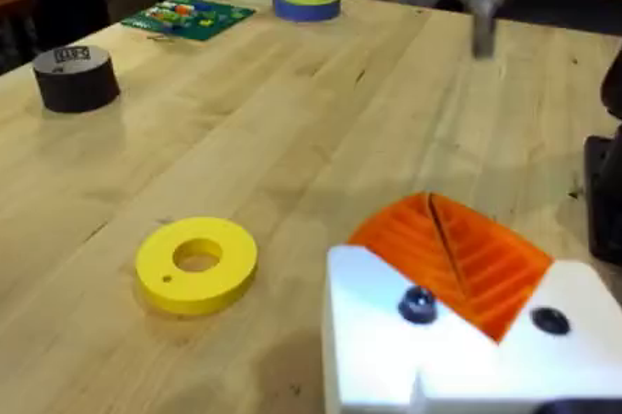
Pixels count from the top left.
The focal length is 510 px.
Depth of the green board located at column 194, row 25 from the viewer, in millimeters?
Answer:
Somewhere near 831 millimeters.
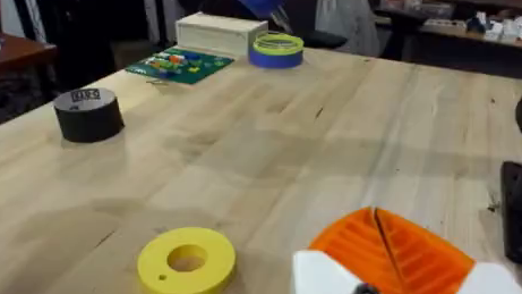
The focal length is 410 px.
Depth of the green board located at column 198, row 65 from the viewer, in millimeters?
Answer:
Somewhere near 863 millimeters.
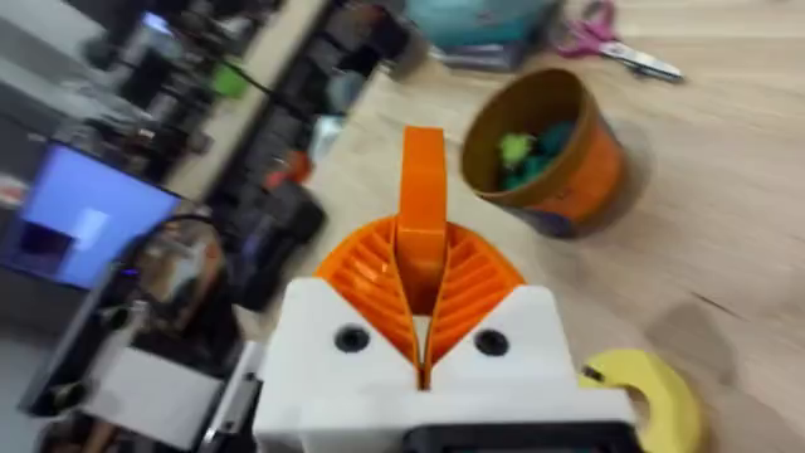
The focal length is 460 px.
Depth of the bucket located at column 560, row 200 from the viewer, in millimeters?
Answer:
Somewhere near 397 millimeters.
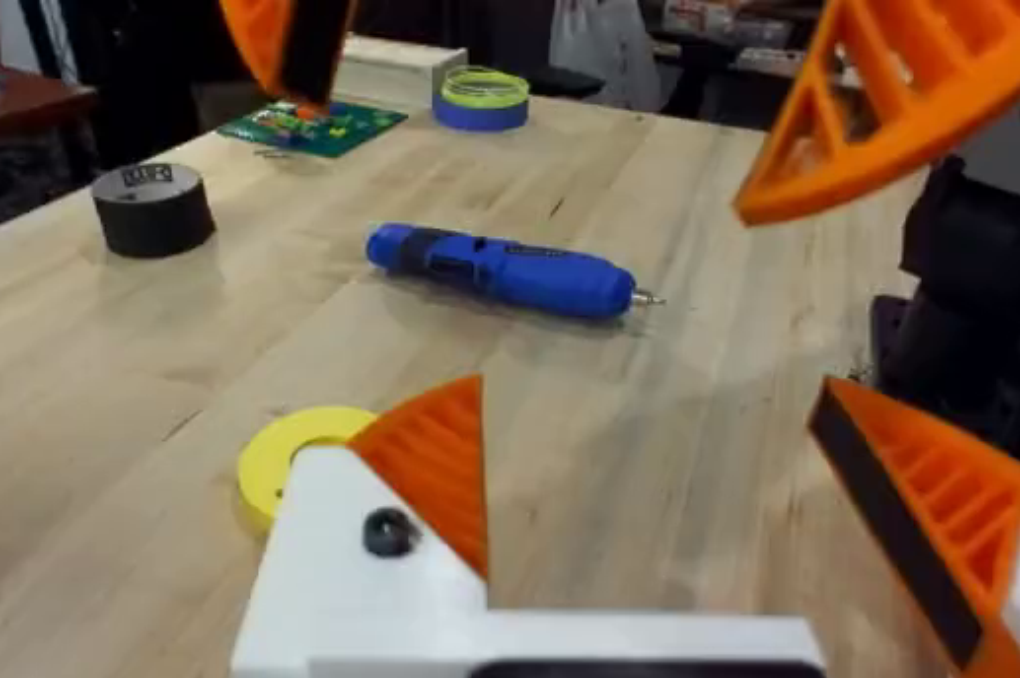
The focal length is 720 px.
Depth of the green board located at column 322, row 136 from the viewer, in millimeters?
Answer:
Somewhere near 828 millimeters.
